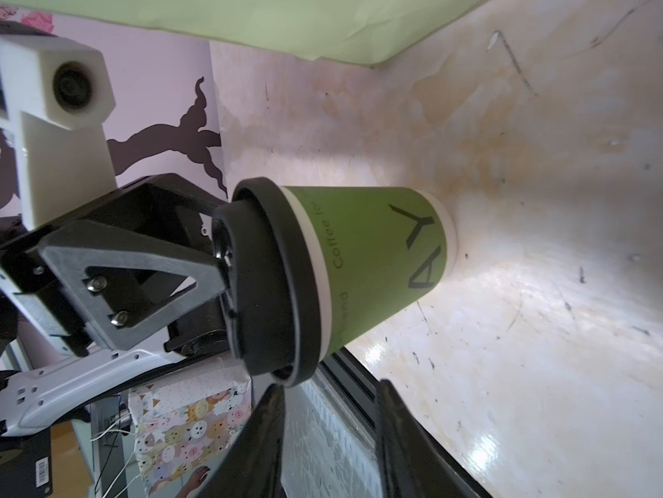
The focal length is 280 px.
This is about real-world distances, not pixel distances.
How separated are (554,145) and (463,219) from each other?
0.05 m

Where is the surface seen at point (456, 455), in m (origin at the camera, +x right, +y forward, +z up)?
(0.085, 0.196, -0.131)

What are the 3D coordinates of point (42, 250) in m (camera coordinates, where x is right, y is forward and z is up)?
(-0.129, 0.122, -0.001)

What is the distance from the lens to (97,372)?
1.178 feet

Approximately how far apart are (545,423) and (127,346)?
0.718ft

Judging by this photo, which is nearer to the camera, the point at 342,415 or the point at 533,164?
the point at 533,164

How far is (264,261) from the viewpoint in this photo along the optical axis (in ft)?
0.34

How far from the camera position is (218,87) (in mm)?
530

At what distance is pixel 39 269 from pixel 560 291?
0.25 metres

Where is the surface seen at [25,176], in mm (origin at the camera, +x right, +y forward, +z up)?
(-149, 132, 33)

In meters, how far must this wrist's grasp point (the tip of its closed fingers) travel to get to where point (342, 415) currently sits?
0.26

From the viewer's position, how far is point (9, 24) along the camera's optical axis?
0.12 meters

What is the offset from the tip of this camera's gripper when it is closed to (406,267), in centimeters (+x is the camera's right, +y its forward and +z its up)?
(3.9, 4.1, 3.8)

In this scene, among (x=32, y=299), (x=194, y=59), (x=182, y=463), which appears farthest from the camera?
(x=182, y=463)

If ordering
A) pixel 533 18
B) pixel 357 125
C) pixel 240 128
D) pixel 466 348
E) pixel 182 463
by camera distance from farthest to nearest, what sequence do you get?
pixel 182 463 > pixel 240 128 > pixel 357 125 > pixel 466 348 > pixel 533 18

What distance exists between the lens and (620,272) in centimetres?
10.7

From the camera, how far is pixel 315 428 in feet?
1.33

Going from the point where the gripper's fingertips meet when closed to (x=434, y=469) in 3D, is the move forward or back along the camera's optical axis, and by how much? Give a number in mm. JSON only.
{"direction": "back", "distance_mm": 35}

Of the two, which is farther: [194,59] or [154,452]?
[154,452]

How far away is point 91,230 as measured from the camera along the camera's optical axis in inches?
5.15

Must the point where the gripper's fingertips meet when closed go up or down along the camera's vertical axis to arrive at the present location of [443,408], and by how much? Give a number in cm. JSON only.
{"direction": "down", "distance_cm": 5.6}

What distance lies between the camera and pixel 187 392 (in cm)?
69.3

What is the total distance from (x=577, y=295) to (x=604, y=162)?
5.1cm

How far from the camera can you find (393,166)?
0.19m

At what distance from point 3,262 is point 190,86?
1.972ft

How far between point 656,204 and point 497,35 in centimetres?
8.8

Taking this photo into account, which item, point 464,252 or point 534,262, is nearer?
point 534,262
